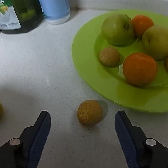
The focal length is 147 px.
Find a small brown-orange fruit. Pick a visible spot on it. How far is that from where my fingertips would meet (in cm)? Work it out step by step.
Where the fingertips would meet: pixel (83, 114), depth ≈ 12.9 cm
Small brown-orange fruit: pixel (89, 113), depth ≈ 14.3 cm
Ahead = object depth - fingertip depth = 14.3 - 12.9 = 1.4 cm
Right of the fingertips ≈ 0.6 cm
Down from the fingertips ≈ 0.2 cm
Distance = sqrt(ahead^2 + right^2 + down^2) = sqrt(1.4^2 + 0.6^2 + 0.2^2) = 1.5 cm
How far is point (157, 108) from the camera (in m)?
0.138
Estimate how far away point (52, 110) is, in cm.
17.4
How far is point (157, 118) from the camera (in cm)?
14.9
